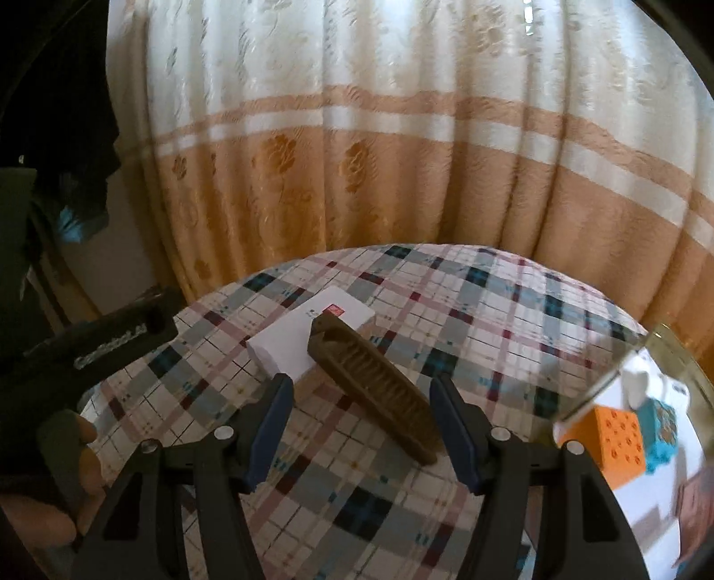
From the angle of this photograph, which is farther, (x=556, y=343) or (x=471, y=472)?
(x=556, y=343)

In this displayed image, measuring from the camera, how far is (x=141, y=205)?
29.42 inches

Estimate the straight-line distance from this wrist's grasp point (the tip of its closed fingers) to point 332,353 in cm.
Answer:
2.2

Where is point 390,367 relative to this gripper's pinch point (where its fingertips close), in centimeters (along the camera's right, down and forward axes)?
(1.4, -0.6, 0.6)

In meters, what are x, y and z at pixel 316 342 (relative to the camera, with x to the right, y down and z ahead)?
(-0.023, 0.018, 0.141)

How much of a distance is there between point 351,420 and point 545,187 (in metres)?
0.314

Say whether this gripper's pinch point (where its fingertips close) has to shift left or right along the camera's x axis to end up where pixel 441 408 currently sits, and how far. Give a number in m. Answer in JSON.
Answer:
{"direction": "right", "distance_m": 0.029}

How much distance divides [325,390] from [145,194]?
3.439ft

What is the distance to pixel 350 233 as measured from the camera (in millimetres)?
415

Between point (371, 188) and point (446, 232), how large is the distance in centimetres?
13.9

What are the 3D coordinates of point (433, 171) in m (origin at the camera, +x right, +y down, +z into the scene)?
(0.092, -0.170, 0.306)

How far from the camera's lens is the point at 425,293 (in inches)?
8.83

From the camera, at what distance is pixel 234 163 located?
1.613ft

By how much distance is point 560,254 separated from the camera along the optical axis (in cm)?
26.5

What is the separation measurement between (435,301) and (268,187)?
1.320 feet

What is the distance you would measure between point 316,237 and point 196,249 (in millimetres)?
458

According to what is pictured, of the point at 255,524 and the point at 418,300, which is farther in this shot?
the point at 418,300

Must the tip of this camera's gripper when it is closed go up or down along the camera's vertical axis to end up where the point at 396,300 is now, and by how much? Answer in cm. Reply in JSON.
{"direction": "up", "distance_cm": 4.2}

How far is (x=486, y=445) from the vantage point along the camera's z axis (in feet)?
0.220

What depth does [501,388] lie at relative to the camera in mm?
159

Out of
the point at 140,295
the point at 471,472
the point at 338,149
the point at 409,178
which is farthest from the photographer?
the point at 140,295

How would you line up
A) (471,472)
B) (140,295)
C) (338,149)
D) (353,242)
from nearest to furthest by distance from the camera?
(471,472)
(338,149)
(353,242)
(140,295)

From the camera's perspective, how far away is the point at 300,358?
14.9 centimetres

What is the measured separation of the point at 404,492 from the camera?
0.375 ft

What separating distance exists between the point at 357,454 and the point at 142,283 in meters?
1.404

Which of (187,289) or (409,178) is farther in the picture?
(187,289)

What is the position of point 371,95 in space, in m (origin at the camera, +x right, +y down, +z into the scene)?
(0.016, -0.307, 0.311)
